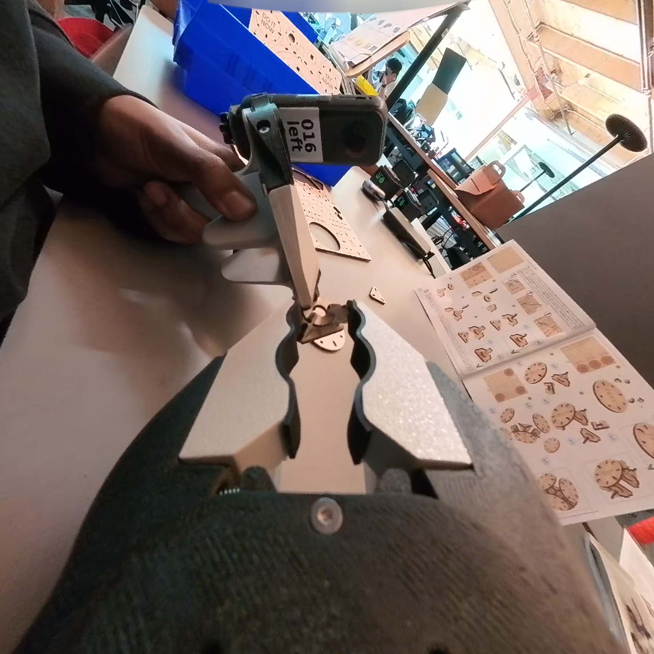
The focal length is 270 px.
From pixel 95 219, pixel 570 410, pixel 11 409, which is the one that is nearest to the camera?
pixel 11 409

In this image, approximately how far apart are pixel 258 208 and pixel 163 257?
90 millimetres

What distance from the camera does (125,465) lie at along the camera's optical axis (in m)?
0.062

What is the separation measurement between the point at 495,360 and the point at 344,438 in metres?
0.286

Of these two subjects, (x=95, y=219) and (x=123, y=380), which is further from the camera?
(x=95, y=219)

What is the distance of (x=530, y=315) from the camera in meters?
0.382

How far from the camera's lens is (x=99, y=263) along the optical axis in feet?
0.545

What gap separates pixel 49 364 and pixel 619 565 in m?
0.620

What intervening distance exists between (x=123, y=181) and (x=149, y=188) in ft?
0.080

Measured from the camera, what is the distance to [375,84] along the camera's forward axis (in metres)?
3.382

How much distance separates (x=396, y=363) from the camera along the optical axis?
9.1 centimetres

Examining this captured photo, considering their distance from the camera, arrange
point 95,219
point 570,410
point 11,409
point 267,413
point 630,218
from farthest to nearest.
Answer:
point 630,218, point 570,410, point 95,219, point 11,409, point 267,413

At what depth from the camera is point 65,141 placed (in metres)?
0.158

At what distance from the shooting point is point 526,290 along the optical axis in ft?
1.309

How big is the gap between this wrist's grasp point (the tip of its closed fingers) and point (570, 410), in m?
0.356

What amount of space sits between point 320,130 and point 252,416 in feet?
0.726

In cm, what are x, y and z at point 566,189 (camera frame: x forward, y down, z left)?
(445.5, -223.1, -389.0)

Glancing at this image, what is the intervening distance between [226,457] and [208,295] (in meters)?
0.162

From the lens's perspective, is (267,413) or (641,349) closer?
(267,413)

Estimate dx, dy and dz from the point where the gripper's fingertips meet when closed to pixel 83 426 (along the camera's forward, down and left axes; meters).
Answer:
(-0.032, 0.058, 0.107)

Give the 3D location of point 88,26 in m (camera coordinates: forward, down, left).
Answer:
(1.161, -1.274, 1.008)

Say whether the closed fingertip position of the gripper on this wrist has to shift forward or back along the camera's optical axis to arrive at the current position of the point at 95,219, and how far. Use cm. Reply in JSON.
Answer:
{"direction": "forward", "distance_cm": 2.8}

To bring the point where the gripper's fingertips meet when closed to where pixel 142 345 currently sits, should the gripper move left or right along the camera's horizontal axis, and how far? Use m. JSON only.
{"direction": "left", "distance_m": 0.104}

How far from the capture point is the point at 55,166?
164mm

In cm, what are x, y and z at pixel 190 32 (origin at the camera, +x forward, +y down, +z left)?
(30.9, -33.1, 15.4)

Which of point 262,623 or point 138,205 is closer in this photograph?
point 262,623

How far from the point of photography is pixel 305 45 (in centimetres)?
49.3
